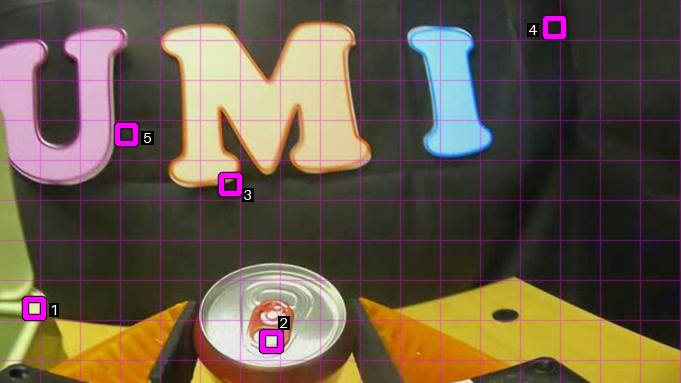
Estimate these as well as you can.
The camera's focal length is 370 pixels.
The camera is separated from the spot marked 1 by 8.0 in.
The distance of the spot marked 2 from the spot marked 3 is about 19.9 in.
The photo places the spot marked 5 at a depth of 20.3 in.
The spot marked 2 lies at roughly 4.5 in from the camera.
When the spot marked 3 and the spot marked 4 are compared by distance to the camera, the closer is the spot marked 3.
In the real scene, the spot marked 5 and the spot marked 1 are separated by 15.8 in, point to point.
